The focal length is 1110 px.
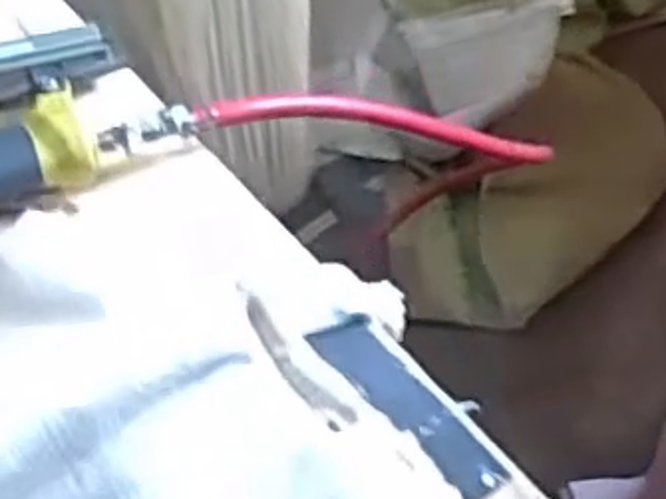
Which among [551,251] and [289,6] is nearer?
[289,6]

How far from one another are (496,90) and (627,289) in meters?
0.252

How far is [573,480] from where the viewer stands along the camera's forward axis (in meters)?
1.053

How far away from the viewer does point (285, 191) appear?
1221mm

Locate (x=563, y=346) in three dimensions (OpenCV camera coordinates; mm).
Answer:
(229, 97, 1121)

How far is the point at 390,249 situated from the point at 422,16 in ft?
0.876

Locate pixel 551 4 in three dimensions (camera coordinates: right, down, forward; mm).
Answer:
(214, -239, 1105)

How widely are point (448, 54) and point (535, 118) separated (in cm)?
12.1

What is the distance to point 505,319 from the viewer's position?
1195 millimetres

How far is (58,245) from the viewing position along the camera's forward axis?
584mm

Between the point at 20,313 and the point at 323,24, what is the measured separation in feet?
3.354

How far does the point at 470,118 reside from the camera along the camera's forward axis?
1140 mm

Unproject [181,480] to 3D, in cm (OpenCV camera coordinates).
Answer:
(-6.4, 9.7, 46.6)

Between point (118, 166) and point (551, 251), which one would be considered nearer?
point (118, 166)

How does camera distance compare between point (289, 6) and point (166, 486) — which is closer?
point (166, 486)

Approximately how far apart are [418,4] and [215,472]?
0.866 m

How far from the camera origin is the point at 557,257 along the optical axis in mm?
1207

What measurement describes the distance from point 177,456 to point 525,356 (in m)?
0.687

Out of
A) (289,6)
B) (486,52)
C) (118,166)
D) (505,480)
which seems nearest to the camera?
(505,480)

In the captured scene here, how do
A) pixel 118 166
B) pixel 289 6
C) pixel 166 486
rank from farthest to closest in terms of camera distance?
pixel 289 6
pixel 118 166
pixel 166 486

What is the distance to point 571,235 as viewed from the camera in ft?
3.968

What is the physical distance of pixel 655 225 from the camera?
121.5 cm

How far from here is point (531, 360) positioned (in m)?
1.097
